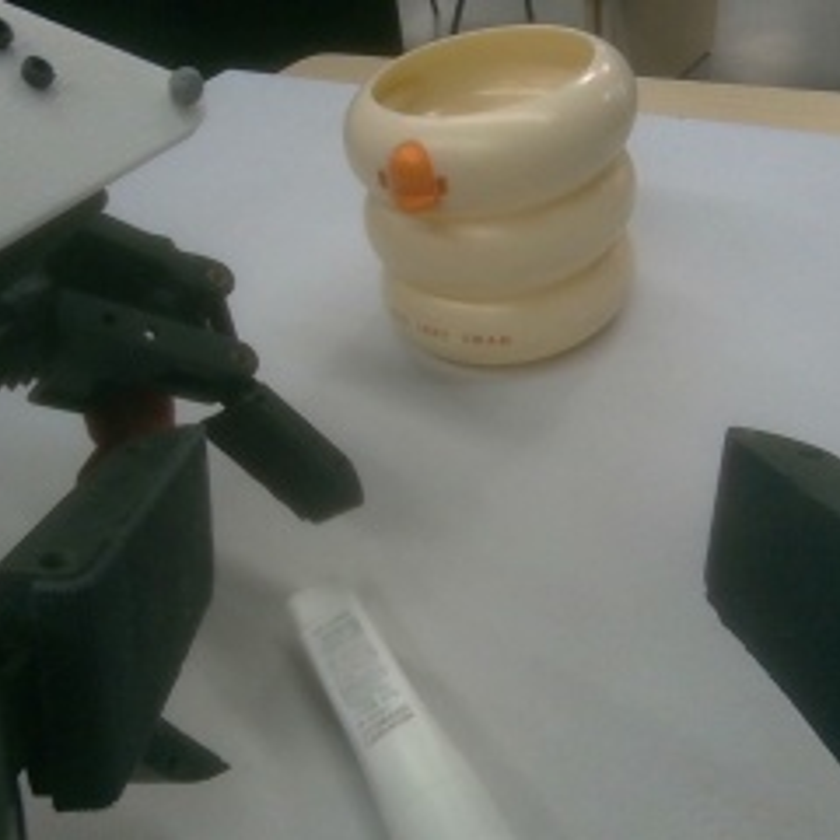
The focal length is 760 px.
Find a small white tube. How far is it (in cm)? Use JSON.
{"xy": [435, 803], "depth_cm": 16.6}
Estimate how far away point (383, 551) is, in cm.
24.8
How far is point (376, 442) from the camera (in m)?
0.285
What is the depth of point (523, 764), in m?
0.192
